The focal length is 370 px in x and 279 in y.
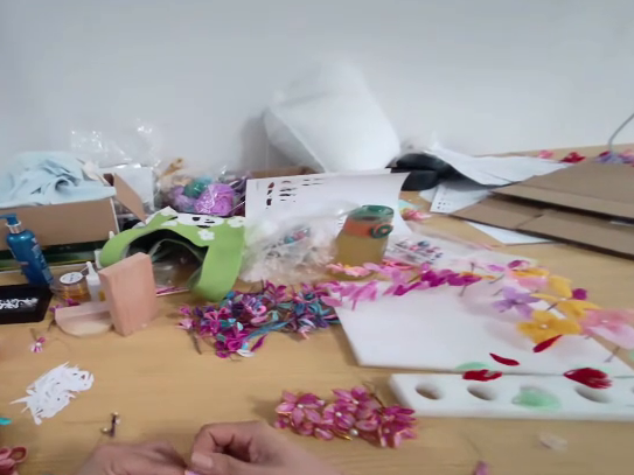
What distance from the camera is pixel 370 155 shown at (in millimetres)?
1135

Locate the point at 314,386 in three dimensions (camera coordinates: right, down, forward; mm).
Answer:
(2, 233, 454)

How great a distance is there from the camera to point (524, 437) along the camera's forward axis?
0.45m

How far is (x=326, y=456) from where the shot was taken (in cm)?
37.0

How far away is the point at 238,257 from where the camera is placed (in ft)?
1.87

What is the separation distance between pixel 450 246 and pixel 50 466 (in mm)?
780

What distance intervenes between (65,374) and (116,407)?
9.8 cm

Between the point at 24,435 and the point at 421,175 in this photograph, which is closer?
the point at 24,435

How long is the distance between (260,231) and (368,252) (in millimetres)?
179

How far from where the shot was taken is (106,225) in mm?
585

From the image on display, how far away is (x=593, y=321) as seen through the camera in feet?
1.92

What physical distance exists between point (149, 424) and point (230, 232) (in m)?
0.41

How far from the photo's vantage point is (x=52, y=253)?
586mm

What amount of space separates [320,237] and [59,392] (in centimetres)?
50.7

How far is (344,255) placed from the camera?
0.67m

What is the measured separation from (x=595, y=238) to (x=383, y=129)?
552 millimetres

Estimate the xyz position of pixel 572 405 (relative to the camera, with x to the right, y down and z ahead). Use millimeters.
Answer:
(240, 231, 494)

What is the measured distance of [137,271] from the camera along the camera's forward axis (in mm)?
431

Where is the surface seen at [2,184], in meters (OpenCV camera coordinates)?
(-0.592, -0.160, 0.579)
